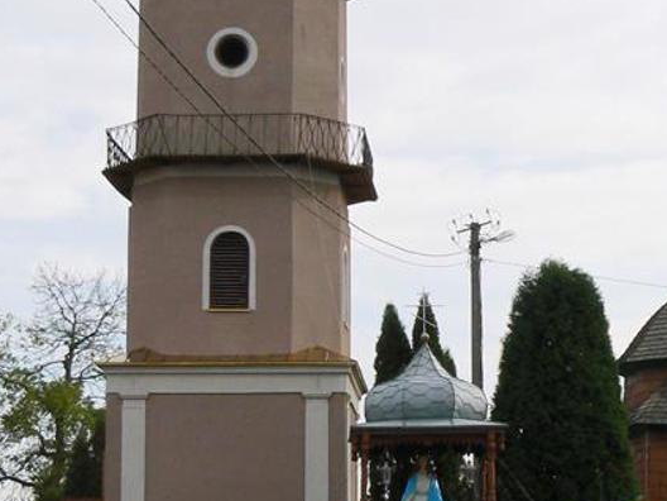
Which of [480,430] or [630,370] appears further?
[630,370]

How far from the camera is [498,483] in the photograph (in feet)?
109

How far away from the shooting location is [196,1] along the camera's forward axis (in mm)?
29672

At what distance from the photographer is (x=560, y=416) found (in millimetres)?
32815

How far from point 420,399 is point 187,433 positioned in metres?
3.88

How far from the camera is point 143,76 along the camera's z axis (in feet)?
98.0

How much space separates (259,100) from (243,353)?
4097 mm

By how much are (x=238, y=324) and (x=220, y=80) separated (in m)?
3.99

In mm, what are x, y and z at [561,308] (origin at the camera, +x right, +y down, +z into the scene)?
(4287, 1085, 33634)

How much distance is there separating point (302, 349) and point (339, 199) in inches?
111

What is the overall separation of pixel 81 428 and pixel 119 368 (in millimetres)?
23220

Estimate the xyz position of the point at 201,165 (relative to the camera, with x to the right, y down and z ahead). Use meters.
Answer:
(-2.10, -1.37, 29.04)

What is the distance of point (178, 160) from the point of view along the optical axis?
28851 mm

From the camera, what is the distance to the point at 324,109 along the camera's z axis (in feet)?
97.1

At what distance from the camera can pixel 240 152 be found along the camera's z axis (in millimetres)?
28744

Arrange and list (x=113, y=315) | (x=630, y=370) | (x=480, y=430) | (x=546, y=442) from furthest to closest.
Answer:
(x=113, y=315) → (x=630, y=370) → (x=546, y=442) → (x=480, y=430)

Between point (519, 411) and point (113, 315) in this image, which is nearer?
point (519, 411)

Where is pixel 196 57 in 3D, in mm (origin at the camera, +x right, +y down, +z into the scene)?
(-2209, -3124, 29427)

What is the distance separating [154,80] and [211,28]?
1.27 m

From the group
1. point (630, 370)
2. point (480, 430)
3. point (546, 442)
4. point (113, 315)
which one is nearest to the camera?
point (480, 430)

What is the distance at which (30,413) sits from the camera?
51.2 meters

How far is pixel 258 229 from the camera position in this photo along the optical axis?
28.9 metres
